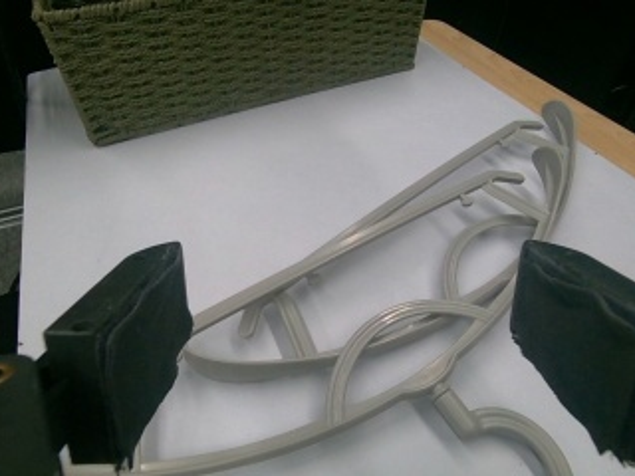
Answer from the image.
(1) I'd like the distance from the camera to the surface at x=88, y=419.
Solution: The surface at x=88, y=419 sits 65 millimeters from the camera.
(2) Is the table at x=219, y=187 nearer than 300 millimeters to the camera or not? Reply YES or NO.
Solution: NO
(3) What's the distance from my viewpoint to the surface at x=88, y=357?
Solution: The distance from the camera to the surface at x=88, y=357 is 62 millimeters.
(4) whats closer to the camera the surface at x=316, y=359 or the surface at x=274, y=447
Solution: Between the surface at x=316, y=359 and the surface at x=274, y=447, the one that comes first in depth is the surface at x=274, y=447.
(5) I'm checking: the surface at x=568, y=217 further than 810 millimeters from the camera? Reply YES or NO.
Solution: NO
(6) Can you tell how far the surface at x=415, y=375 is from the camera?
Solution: Seen from the camera, the surface at x=415, y=375 lies at a depth of 241 millimeters.
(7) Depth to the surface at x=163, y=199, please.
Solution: The surface at x=163, y=199 is at a depth of 364 millimeters.
